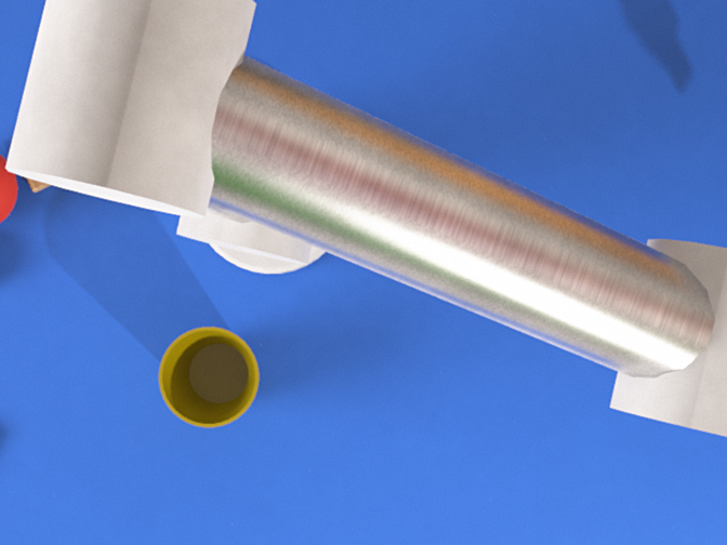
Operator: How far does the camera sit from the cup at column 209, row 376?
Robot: approx. 1.140 m
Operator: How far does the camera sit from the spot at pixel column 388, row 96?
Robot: approx. 1.155 m
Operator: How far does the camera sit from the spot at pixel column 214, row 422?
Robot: approx. 1.069 m
